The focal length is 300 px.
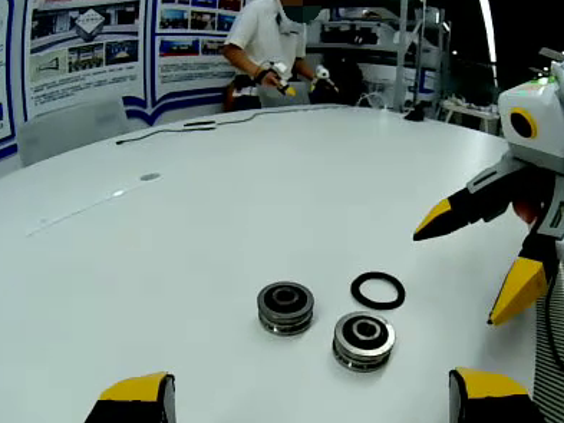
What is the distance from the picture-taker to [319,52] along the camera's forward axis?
105.27 inches

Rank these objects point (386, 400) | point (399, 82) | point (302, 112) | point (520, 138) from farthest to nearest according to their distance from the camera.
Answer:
point (399, 82) > point (302, 112) > point (520, 138) > point (386, 400)

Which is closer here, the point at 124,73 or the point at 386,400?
the point at 386,400

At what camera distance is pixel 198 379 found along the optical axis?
0.563 feet

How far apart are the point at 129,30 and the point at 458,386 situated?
8.148 feet

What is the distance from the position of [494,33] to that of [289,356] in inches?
261.14

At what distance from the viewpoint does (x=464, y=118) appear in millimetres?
4841

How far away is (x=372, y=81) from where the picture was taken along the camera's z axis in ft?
8.533

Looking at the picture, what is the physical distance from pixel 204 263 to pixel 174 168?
1.120 feet

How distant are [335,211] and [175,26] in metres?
2.413

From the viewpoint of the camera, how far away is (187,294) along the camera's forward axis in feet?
0.816

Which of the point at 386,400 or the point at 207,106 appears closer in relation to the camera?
the point at 386,400

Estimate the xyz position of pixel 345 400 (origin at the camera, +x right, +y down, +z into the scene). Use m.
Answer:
(0.037, 0.115, 0.156)

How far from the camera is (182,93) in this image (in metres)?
2.368

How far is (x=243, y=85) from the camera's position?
65.43 inches

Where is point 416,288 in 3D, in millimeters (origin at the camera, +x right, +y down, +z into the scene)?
(122, 70, 251)

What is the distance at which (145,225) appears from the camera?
14.23 inches
